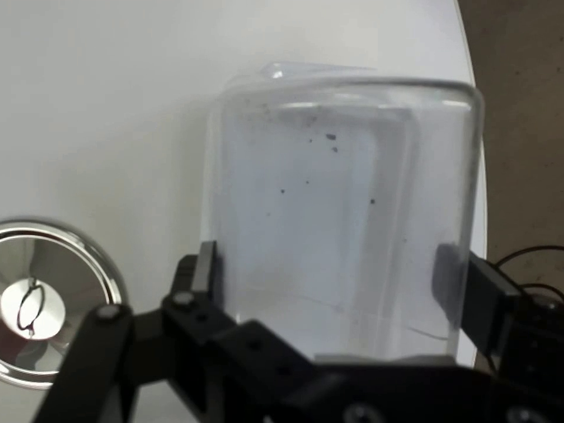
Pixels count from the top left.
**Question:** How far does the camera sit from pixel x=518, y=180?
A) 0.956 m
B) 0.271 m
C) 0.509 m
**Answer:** A

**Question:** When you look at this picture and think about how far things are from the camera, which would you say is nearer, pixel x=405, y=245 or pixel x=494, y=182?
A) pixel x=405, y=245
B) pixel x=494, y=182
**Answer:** A

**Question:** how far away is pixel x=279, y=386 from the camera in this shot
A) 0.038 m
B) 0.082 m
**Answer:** B

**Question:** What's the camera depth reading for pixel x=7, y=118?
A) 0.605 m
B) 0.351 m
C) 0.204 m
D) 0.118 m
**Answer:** C

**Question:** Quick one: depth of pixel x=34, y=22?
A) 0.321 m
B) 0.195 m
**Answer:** B

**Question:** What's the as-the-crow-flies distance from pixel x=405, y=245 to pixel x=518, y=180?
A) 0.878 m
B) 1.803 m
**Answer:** A

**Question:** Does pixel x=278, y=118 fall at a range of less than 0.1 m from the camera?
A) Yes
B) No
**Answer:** B

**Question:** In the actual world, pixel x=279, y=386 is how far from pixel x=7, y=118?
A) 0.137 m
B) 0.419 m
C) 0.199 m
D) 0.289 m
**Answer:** C

